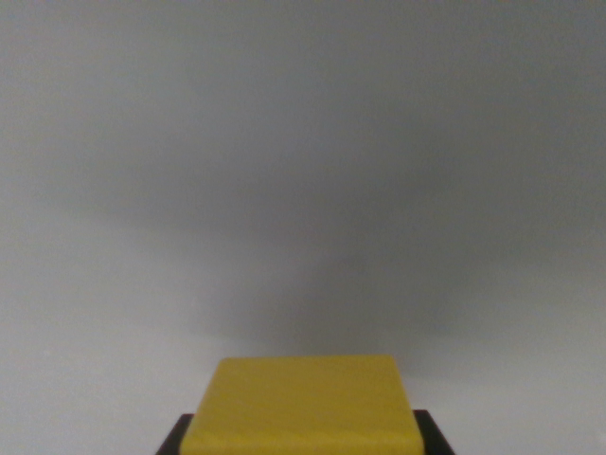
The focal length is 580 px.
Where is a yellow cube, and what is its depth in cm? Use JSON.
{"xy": [327, 405], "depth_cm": 12.1}
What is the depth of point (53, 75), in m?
0.17
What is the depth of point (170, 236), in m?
0.17
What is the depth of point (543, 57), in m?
0.17
